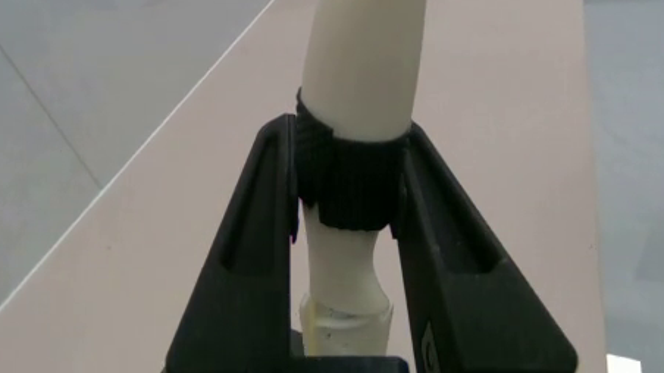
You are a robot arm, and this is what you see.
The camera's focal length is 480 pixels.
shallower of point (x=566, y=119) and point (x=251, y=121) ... point (x=566, y=119)
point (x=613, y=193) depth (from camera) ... 143.5 centimetres
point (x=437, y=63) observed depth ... 71.4 centimetres
